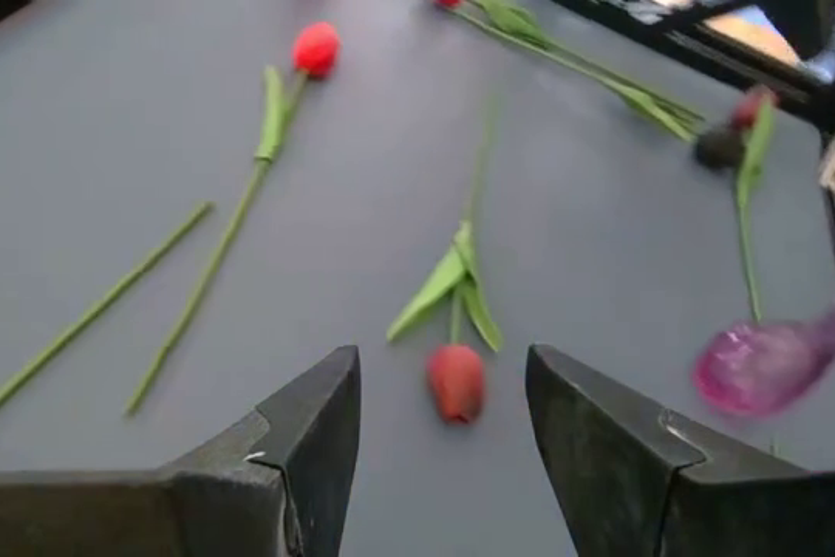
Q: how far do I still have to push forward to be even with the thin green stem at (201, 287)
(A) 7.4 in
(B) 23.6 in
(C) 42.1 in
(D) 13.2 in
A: (A) 7.4 in
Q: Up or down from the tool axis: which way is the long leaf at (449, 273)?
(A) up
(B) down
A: (B) down
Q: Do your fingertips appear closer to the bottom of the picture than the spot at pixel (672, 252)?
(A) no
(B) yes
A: (B) yes
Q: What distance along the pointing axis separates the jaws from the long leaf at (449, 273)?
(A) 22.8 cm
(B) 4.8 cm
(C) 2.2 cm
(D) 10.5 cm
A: (A) 22.8 cm
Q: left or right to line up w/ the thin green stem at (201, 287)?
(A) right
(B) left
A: (B) left
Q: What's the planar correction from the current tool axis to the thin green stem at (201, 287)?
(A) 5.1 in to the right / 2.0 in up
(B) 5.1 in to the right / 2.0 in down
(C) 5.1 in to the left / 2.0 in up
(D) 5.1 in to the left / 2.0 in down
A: (D) 5.1 in to the left / 2.0 in down
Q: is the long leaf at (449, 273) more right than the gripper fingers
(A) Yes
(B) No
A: (A) Yes
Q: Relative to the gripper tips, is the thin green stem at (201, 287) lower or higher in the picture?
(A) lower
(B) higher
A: (B) higher
